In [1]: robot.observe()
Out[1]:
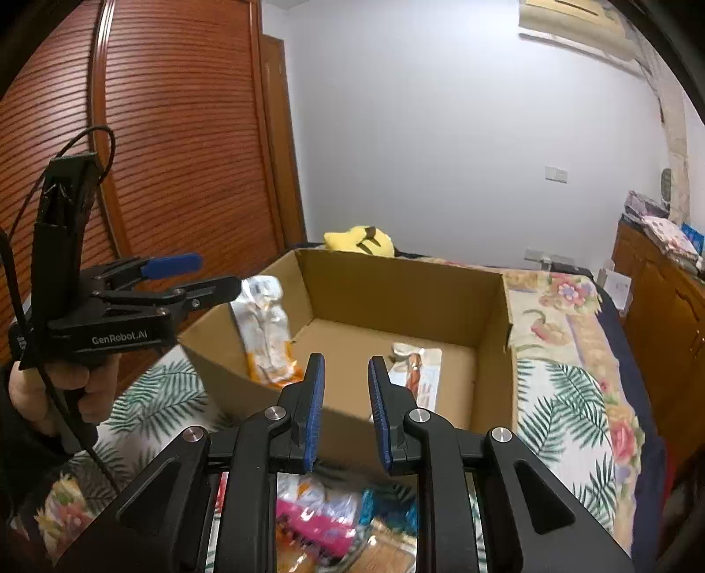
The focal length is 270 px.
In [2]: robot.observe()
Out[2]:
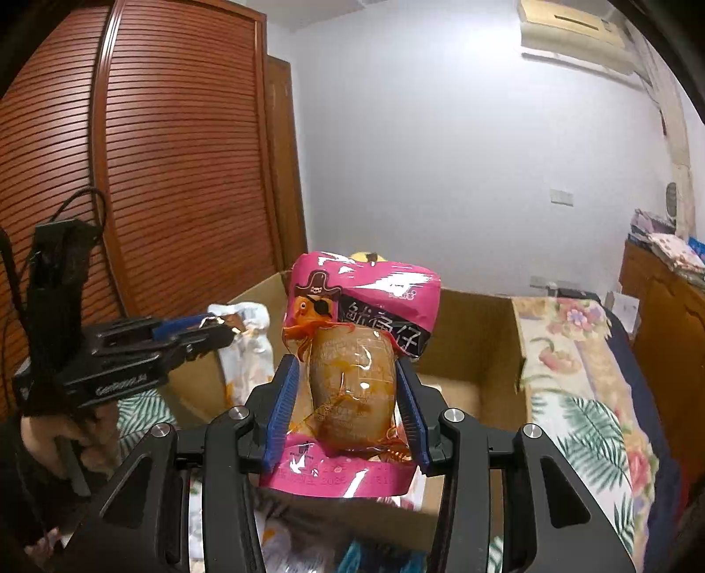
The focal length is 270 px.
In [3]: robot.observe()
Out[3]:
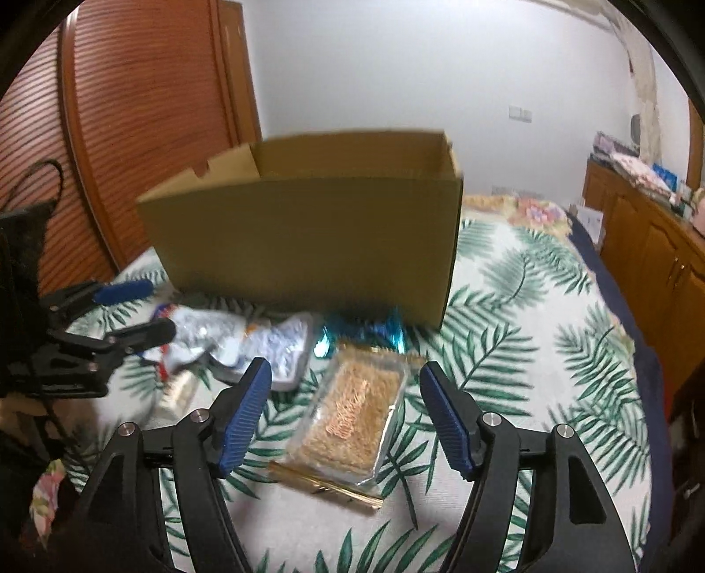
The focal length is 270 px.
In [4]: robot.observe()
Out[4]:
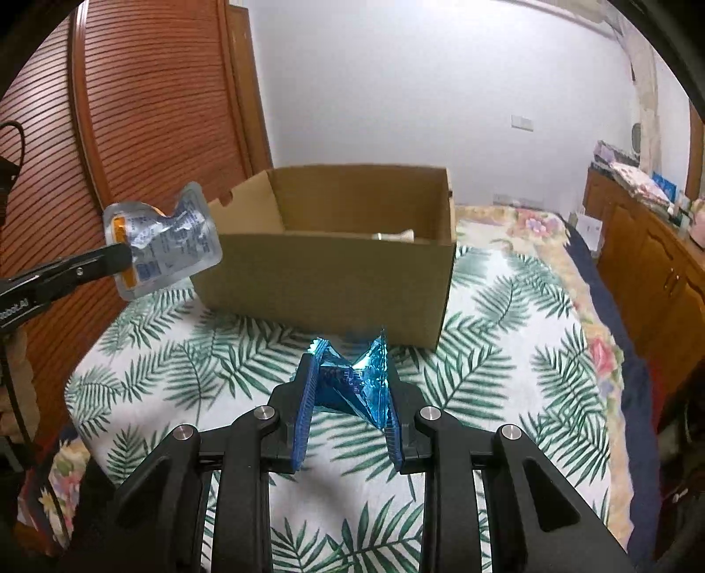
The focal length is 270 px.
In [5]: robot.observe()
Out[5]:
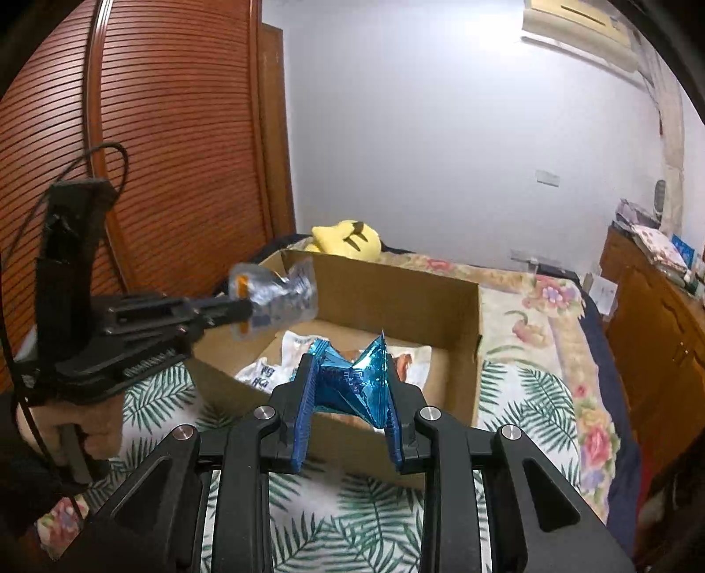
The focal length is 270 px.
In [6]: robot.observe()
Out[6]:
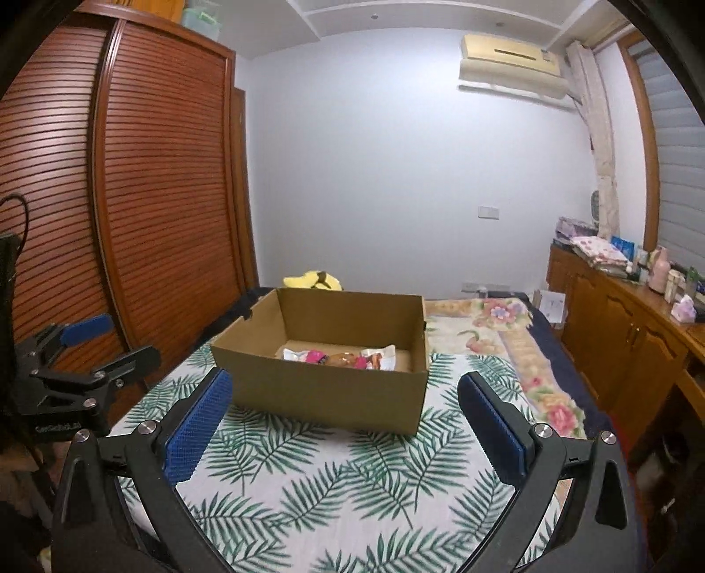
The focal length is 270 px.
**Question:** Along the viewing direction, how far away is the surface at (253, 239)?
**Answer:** Roughly 2306 mm.

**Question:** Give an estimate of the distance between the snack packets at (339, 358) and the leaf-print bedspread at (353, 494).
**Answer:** Roughly 250 mm.

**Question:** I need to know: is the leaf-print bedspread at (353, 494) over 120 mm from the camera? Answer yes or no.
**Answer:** Yes.

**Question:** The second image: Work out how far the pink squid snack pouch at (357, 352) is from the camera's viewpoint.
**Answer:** Roughly 102 mm.

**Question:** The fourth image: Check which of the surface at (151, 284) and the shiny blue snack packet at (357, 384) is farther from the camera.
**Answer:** The surface at (151, 284).

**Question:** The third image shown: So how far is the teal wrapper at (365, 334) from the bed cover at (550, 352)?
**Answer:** Roughly 154 mm.

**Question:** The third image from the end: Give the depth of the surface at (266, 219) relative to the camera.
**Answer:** Roughly 442 mm.

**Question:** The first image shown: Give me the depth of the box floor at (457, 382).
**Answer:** Roughly 312 mm.

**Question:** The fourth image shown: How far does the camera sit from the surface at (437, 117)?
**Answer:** Roughly 1494 mm.

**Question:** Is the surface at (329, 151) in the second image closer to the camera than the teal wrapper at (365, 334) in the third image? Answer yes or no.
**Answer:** No.

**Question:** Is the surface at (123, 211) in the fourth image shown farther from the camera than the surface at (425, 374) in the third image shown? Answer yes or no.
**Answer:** Yes.

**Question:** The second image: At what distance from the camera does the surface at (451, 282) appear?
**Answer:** Roughly 1885 mm.

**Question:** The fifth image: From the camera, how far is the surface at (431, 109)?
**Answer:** Roughly 1424 mm.

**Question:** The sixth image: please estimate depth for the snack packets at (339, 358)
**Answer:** Roughly 476 mm.

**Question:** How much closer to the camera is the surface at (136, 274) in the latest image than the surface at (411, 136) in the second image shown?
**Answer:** 879 mm.

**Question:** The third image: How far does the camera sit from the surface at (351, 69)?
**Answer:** Roughly 1399 mm.

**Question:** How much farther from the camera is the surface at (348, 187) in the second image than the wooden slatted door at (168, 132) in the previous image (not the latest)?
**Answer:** 1334 mm.

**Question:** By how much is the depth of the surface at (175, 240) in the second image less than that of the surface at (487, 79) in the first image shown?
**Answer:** 428 mm.

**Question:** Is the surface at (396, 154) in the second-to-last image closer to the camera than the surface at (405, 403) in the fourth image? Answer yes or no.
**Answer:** No.

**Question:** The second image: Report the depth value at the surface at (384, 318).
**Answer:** Roughly 119 mm.

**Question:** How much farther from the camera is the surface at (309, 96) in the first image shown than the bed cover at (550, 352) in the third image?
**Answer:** 1518 mm.

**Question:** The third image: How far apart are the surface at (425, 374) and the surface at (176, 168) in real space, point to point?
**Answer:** Roughly 1029 mm.

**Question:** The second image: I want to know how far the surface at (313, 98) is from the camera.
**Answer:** Roughly 1723 mm.

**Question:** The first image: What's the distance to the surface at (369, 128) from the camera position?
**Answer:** Roughly 1672 mm.

